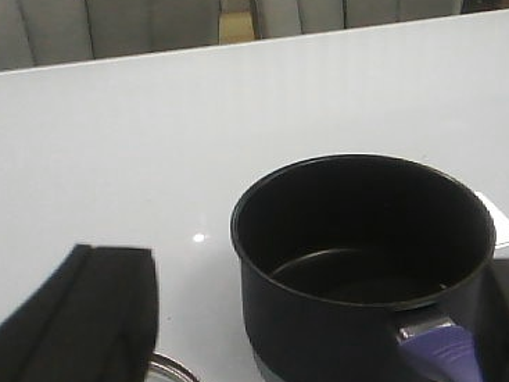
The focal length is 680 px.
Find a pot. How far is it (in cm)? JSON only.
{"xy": [362, 250], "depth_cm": 53.7}
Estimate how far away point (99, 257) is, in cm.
10.4
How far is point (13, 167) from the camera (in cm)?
66.8
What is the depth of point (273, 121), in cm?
75.9
